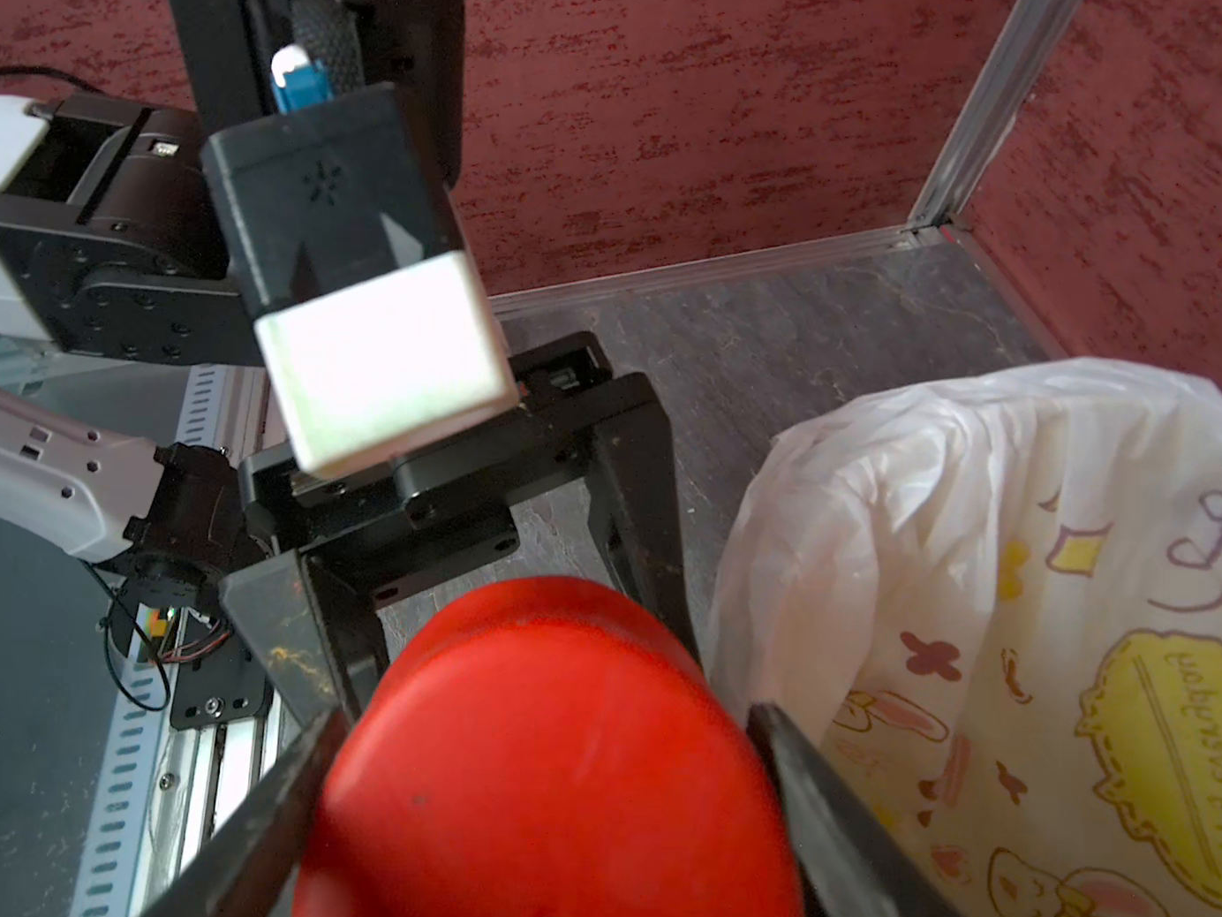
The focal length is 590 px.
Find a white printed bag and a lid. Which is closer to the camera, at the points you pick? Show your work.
White printed bag: pixel (1076, 626), depth ~ 22.2 cm
Lid: pixel (554, 789), depth ~ 7.2 cm
Comparison: 7.2 < 22.2
Closer: lid
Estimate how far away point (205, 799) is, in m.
0.41
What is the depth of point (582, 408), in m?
0.15
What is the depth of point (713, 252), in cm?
71.5
